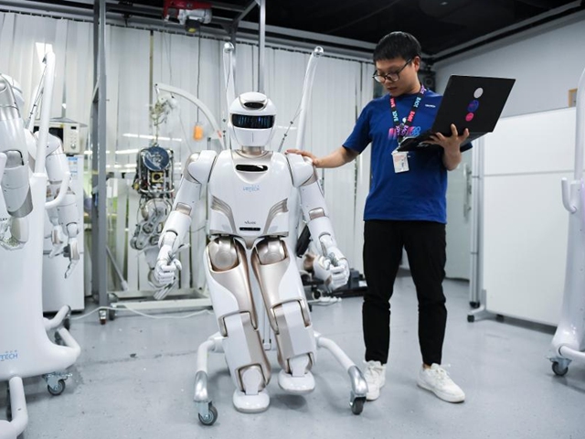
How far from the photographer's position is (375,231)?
2.04 meters

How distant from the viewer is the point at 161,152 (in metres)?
3.79

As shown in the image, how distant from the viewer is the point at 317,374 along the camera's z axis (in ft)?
7.73

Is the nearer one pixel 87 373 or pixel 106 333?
pixel 87 373

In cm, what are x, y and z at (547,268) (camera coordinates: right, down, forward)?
(176, 34, 328)

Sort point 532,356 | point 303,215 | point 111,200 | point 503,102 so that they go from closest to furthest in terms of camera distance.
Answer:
point 503,102 → point 303,215 → point 532,356 → point 111,200

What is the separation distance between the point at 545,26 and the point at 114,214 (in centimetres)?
452

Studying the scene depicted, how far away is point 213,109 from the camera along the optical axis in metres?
4.65

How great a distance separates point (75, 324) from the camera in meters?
3.28

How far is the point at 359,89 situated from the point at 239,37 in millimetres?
1532

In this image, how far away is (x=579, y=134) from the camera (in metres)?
2.34

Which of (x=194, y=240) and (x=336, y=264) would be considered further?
(x=194, y=240)

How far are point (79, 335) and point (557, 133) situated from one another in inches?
137

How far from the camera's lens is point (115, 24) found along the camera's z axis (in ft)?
14.0

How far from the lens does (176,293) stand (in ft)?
13.8

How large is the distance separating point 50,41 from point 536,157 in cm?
411

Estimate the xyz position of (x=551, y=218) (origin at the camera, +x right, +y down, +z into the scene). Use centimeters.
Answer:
(180, -1, 329)

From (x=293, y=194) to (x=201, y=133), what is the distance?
101 inches

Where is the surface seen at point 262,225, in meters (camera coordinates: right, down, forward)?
(-0.13, 0.02, 1.95)

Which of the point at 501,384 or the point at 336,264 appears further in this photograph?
the point at 501,384

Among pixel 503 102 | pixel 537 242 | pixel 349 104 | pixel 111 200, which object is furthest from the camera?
pixel 349 104

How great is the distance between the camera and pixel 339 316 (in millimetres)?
3672

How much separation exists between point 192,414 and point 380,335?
0.87m
